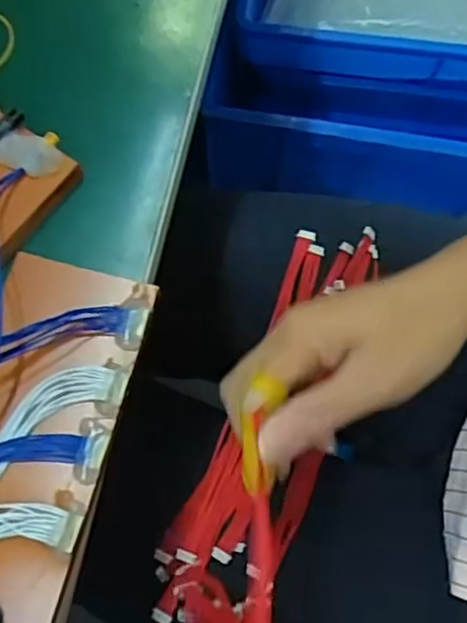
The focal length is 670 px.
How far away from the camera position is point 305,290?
466 mm

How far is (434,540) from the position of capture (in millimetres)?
429

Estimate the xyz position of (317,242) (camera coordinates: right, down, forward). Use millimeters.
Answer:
(57, -47, 461)

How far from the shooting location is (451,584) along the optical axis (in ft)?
1.298

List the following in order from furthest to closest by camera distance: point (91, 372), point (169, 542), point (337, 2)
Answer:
point (337, 2), point (169, 542), point (91, 372)

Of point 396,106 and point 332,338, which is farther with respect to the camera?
point 396,106

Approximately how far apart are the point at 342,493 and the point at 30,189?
0.939 ft

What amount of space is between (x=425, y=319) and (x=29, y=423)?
19.3 centimetres

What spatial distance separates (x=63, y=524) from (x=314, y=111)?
2.056 ft

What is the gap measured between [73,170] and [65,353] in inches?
3.81

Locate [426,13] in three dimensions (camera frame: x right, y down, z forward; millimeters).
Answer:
(216, -335, 760)

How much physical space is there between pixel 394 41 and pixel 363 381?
476 millimetres

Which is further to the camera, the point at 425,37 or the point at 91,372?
the point at 425,37

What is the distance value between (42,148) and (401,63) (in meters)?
0.485

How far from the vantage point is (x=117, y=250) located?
339 mm

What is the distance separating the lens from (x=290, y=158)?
2.496 ft

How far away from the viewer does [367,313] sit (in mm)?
332

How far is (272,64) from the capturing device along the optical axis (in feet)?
2.435

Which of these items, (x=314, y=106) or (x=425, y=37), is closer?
(x=425, y=37)

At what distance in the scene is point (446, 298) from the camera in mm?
338

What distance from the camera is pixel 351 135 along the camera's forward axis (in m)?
0.706

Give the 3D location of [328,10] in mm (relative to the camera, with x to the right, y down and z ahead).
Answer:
(106, -337, 751)

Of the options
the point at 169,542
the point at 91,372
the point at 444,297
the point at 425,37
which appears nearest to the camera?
the point at 91,372
